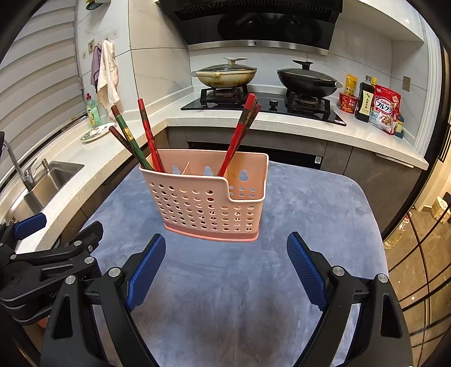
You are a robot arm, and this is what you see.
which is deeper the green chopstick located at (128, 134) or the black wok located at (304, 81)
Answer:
The black wok is the farther one.
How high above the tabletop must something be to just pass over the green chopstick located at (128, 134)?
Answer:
It reaches 0.237 m.
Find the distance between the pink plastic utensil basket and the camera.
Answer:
The pink plastic utensil basket sits about 0.250 m away.
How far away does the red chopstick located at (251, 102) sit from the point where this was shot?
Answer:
Around 0.189 m.
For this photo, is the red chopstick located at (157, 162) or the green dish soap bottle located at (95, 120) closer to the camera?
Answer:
Looks like the red chopstick.
